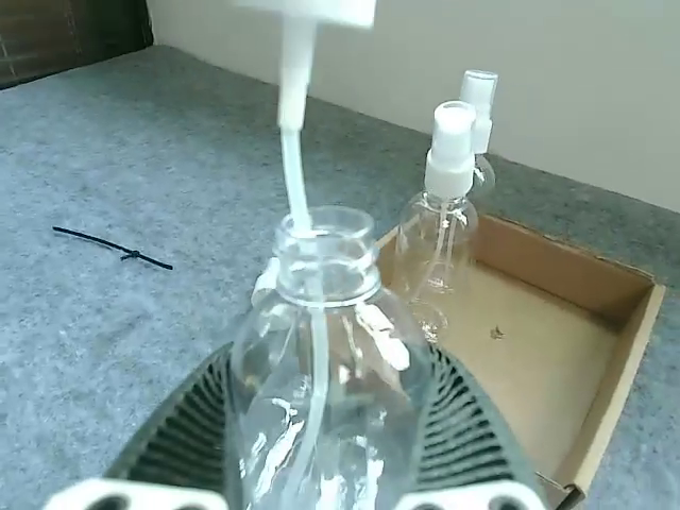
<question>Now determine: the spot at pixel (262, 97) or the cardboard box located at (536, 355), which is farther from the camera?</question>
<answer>The spot at pixel (262, 97).</answer>
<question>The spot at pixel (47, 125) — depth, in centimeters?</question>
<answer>49.5 centimeters.</answer>
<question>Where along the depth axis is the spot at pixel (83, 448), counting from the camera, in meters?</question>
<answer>0.236 meters.</answer>
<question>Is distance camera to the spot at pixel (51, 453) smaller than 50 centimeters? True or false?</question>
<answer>True.</answer>
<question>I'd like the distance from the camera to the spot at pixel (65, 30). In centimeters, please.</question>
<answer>60.0 centimeters.</answer>
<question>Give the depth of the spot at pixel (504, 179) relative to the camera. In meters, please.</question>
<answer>0.450 meters.</answer>
